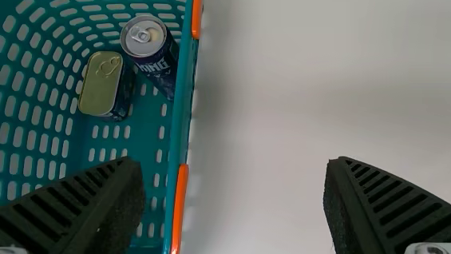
[INFO] the flat tin or the tall can farther away: flat tin
[INFO] the flat tin length estimate (millimeters): 101
